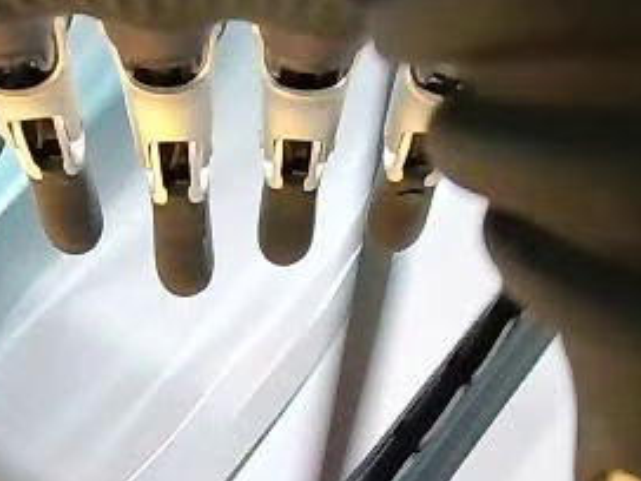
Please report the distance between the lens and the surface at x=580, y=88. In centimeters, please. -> Roughly 5.8 cm from the viewpoint.
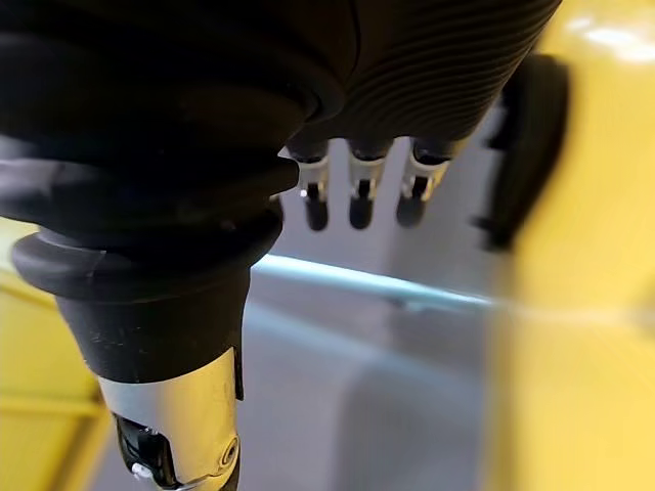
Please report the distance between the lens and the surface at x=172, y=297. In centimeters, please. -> Roughly 5.9 cm from the viewpoint.
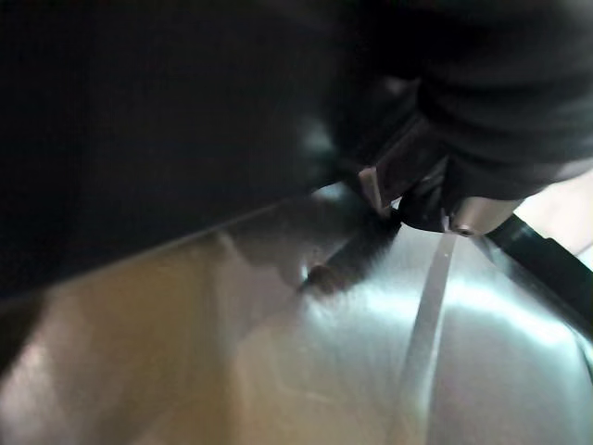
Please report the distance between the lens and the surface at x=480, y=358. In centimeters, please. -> Roughly 7.4 cm from the viewpoint.
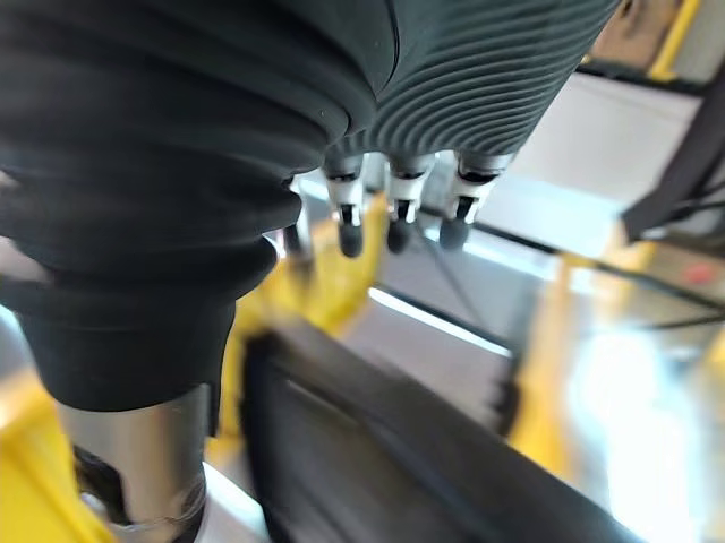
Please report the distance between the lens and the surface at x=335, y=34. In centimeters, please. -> Roughly 4.7 cm from the viewpoint.
